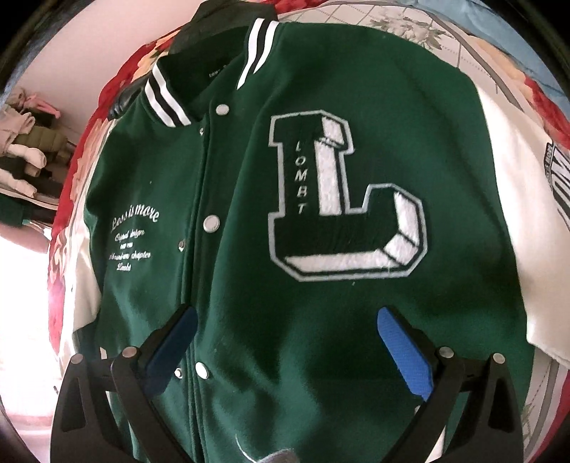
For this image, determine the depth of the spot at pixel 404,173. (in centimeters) 13.1
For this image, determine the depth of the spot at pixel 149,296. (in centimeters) 18.4
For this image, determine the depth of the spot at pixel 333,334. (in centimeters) 12.6
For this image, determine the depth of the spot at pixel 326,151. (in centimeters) 15.1
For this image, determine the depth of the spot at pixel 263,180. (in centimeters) 16.1
